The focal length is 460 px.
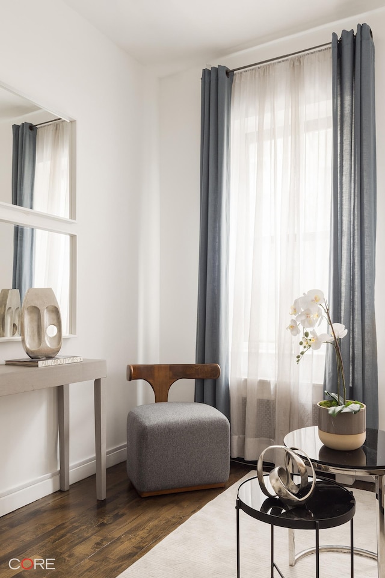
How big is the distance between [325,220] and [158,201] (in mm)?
1304

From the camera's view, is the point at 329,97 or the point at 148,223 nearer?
the point at 329,97

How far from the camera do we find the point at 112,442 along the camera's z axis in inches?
120

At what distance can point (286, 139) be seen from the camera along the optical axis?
2.95 metres

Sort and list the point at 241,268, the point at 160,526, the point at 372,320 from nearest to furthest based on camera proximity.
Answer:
the point at 160,526 < the point at 372,320 < the point at 241,268

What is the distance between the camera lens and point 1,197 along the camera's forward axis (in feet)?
7.34

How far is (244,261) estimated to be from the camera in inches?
121

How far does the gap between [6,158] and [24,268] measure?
0.55 meters

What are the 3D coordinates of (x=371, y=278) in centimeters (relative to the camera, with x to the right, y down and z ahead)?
(102, -6, 261)

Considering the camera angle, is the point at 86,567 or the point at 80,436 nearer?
the point at 86,567

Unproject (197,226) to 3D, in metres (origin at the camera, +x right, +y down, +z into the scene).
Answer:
(0.04, -0.46, 3.35)

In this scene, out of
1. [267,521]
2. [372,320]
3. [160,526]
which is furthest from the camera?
[372,320]

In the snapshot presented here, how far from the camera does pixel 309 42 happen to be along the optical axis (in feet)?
9.83

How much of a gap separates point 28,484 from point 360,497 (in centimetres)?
175

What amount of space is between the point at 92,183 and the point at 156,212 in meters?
0.71

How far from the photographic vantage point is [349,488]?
8.43 ft

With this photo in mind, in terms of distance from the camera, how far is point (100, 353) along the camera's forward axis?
2939 millimetres

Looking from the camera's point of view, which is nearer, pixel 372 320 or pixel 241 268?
pixel 372 320

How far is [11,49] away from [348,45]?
6.20 feet

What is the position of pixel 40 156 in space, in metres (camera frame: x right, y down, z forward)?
(-0.83, -0.72, 2.48)

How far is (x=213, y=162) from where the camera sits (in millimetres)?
3131

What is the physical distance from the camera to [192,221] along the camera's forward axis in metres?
3.37

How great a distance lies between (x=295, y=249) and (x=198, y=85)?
150 centimetres
